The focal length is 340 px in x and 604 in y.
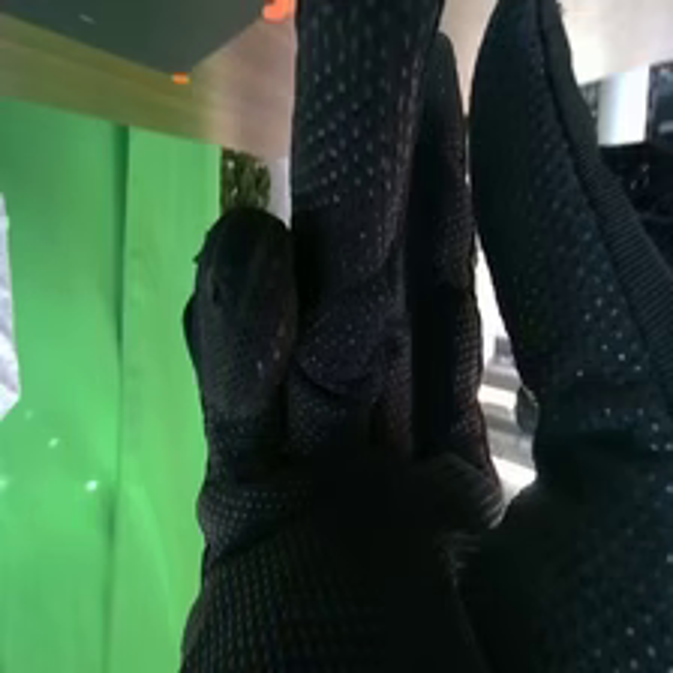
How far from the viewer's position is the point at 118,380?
44.33 inches

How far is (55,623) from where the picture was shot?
38.36 inches

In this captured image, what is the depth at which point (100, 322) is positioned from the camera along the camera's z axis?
3.483 ft

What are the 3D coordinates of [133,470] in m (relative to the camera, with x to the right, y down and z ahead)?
(-0.732, 0.273, 1.194)

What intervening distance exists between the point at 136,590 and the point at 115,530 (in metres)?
0.159

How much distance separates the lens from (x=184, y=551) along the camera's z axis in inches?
54.86

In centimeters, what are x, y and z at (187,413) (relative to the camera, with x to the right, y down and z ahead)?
(-61.6, 18.1, 136.5)

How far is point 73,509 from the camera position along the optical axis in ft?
3.368

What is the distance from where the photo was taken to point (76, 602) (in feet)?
3.390

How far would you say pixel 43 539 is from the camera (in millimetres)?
954

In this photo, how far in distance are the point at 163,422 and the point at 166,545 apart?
0.919 ft

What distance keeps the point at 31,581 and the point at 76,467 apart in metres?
0.189

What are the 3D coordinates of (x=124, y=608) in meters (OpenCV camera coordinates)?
(-0.749, 0.537, 1.167)

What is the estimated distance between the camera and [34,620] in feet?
3.050

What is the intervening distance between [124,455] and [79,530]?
0.174 metres

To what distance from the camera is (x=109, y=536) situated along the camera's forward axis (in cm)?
112.9
